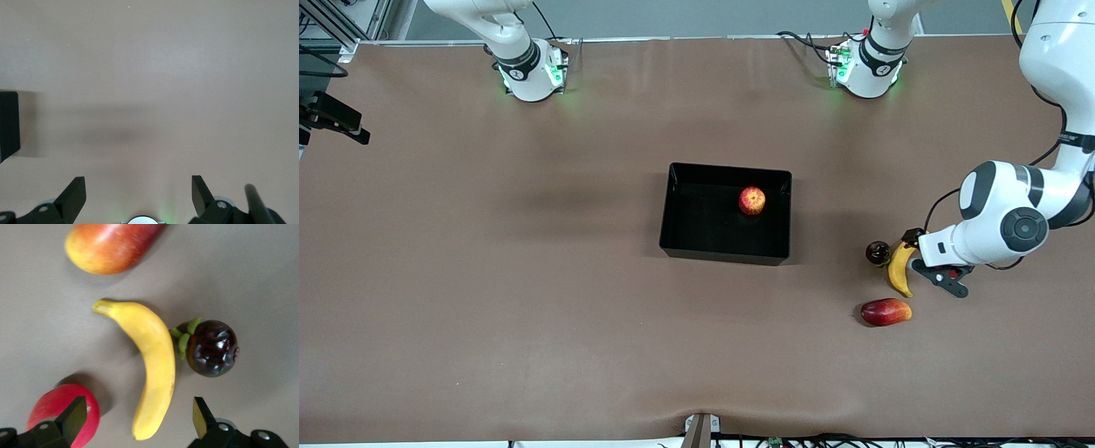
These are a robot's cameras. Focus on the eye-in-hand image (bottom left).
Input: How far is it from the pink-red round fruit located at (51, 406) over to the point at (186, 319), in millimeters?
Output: approximately 181 mm
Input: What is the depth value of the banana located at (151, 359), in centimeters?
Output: approximately 19.8 cm
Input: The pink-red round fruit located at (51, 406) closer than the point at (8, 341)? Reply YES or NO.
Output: YES
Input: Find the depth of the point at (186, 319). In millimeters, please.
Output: approximately 222 mm
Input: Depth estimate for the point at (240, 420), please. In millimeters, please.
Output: approximately 271 mm
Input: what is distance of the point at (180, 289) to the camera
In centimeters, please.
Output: approximately 21.1 cm
